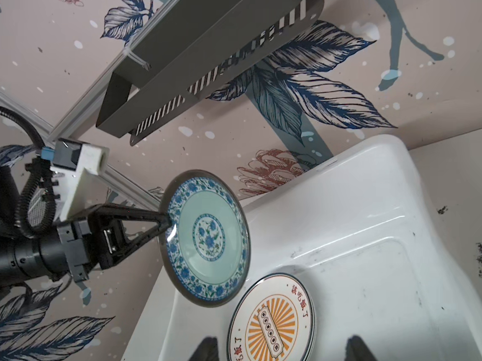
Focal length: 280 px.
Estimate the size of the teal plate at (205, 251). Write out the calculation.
Physical span ≈ 15.1 cm
Edge pixels: (196, 170), (212, 306)
Span in pixels = √((212 − 196)² + (306 − 170)²) = 137 px
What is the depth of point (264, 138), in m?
0.64
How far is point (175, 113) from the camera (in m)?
0.41
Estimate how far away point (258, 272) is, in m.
0.58
